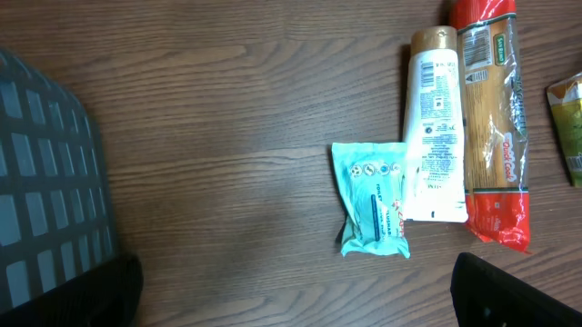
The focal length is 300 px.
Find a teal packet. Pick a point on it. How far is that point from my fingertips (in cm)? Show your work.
Where the fingertips would meet: pixel (289, 268), depth: about 9.5 cm
Teal packet: pixel (368, 163), depth: about 32.7 cm
Forward = object depth - fingertip depth = 32.7 - 9.5 = 23.2 cm
Right of the fingertips: about 8.5 cm
Down from the fingertips: about -3.5 cm
Straight-line distance = sqrt(forward^2 + right^2 + down^2) = sqrt(23.2^2 + 8.5^2 + (-3.5)^2) = 25.0 cm
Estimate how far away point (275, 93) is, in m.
0.34
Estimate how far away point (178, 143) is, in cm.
32.5
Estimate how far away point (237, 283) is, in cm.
32.8
